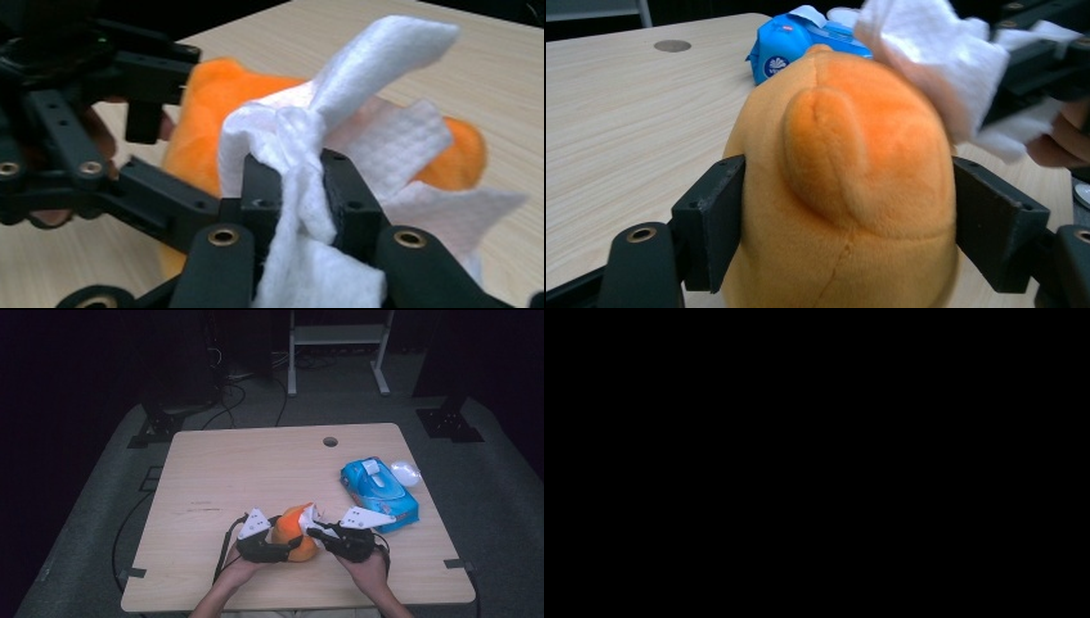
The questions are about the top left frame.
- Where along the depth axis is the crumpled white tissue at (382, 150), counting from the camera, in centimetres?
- Looks like 12.3 cm.
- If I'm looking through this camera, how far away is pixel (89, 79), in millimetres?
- Looks like 163 mm.
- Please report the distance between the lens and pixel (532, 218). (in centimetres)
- It's about 24.4 cm away.
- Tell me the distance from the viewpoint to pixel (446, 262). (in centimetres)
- Close to 6.4 cm.
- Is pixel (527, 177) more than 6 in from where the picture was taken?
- Yes
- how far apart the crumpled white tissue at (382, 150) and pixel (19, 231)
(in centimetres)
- They're about 27.2 cm apart.
